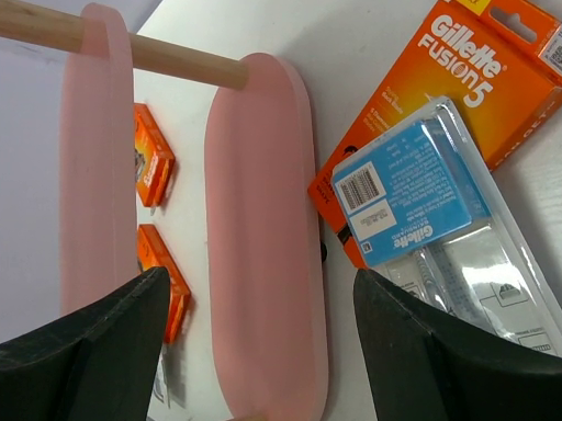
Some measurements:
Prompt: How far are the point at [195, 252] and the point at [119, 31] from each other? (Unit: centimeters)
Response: 34.8 centimeters

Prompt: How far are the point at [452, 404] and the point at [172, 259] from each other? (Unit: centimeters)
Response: 61.9 centimeters

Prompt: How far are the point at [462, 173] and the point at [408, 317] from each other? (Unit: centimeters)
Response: 18.4 centimeters

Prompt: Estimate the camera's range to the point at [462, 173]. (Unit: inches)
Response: 10.1 inches

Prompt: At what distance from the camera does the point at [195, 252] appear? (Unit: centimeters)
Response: 59.5 centimeters

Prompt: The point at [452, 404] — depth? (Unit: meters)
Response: 0.069 meters

